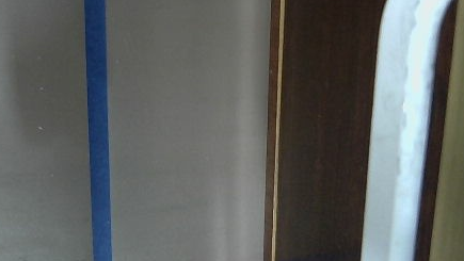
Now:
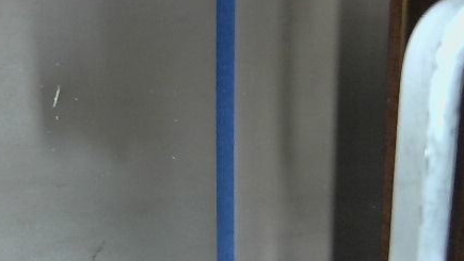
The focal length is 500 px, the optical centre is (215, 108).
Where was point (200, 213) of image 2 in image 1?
[72, 186]
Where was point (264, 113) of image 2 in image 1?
[139, 82]
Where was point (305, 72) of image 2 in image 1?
[183, 41]
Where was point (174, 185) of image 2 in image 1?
[42, 157]
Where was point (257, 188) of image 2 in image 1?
[134, 160]
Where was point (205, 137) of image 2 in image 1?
[75, 107]
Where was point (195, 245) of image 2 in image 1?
[68, 219]
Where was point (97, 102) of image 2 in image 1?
out of view
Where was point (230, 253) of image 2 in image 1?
[107, 227]
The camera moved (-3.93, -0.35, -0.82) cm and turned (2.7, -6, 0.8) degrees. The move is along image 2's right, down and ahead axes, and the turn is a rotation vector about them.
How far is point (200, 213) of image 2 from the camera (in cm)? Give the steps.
Match in image 1: (72, 186)
Lens distortion: small
Corrected for the turn = (72, 186) rotated by (-2.7, 6, -0.8) degrees = (127, 210)
Disparity in x = 127 - 200 = -73 px
Pixels from centre = 127 - 215 = -88 px
Depth = (focal length * move right - pixels from centre * move ahead) / disparity = (500 * (-3.93) - (-88) * (-0.82)) / (-73) = (-1965 - 72.16) / (-73) = -2037.16 / (-73) = 27.9 cm
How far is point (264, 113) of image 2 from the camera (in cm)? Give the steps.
Match in image 1: (139, 82)
Lens distortion: small
Corrected for the turn = (139, 82) rotated by (-2.7, 6, -0.8) degrees = (192, 106)
Disparity in x = 192 - 264 = -72 px
Pixels from centre = 192 - 215 = -23 px
Depth = (focal length * move right - pixels from centre * move ahead) / disparity = (500 * (-3.93) - (-23) * (-0.82)) / (-72) = (-1965 - 18.86) / (-72) = -1983.86 / (-72) = 27.6 cm
